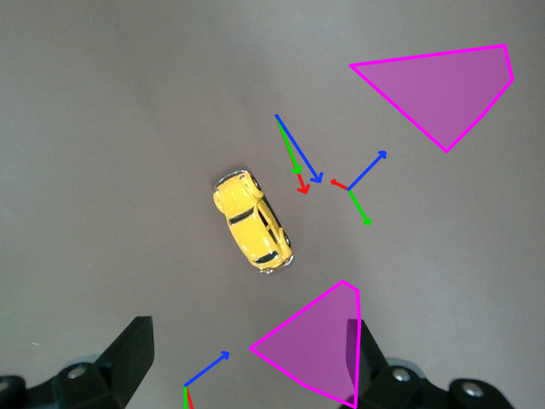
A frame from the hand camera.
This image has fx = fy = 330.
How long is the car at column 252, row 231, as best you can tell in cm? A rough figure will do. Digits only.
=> 11
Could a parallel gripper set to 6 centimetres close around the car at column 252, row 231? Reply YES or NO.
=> YES.
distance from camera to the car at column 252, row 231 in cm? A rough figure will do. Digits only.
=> 32
